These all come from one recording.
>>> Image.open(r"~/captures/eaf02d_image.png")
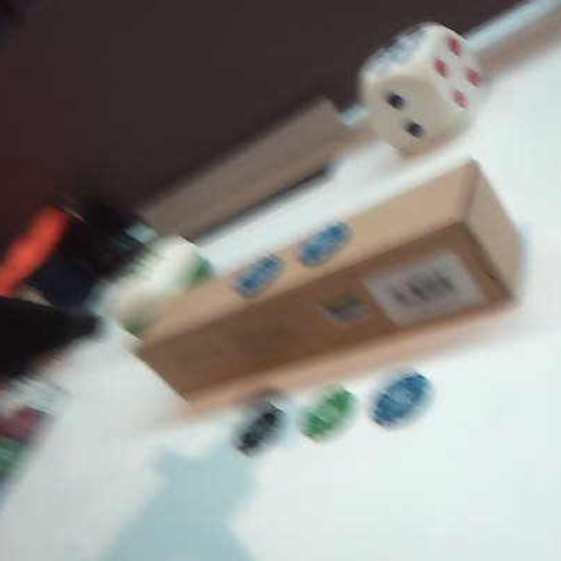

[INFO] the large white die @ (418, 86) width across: 4.3 in.
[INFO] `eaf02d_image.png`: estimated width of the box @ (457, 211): 3.3 in.
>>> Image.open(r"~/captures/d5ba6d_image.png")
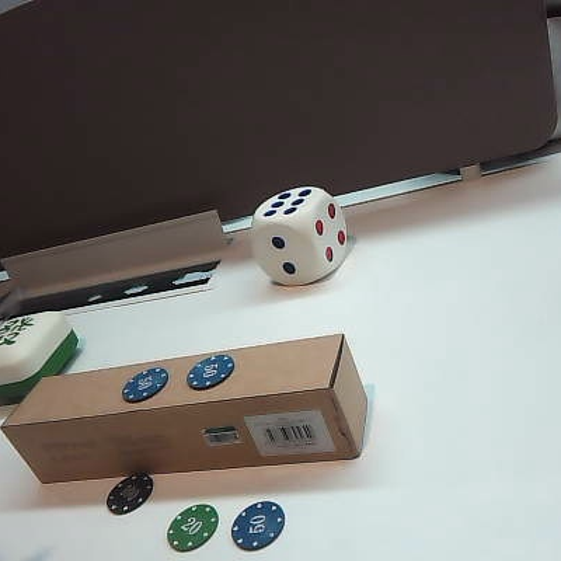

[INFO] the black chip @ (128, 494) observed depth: 20.1 in.
